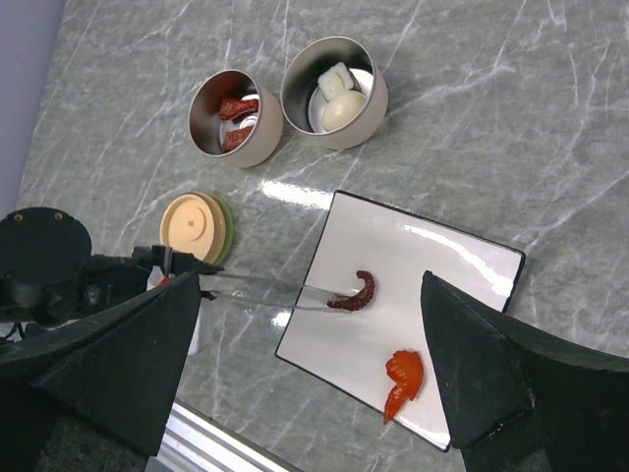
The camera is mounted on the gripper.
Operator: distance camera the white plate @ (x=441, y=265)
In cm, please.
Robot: 40.6 cm
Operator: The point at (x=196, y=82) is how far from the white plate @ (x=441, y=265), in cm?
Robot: 46.7 cm
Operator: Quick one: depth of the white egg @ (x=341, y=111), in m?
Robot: 0.444 m
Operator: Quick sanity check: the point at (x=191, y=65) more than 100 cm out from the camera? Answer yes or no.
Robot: No
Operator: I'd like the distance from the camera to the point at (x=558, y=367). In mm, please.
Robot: 62 mm
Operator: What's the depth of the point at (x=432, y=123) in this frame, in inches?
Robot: 17.4 in
